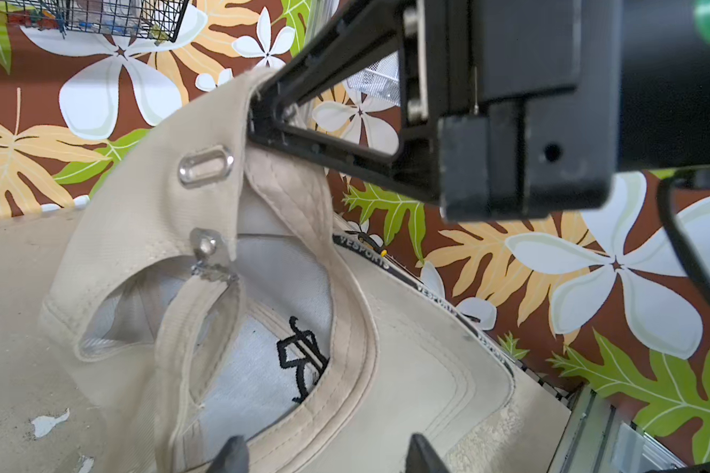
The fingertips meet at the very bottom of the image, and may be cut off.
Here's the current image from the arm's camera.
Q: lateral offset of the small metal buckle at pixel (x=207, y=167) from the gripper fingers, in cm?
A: It's 4.4 cm left.
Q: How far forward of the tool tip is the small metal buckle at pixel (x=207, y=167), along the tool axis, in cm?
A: The small metal buckle at pixel (x=207, y=167): 6.6 cm.
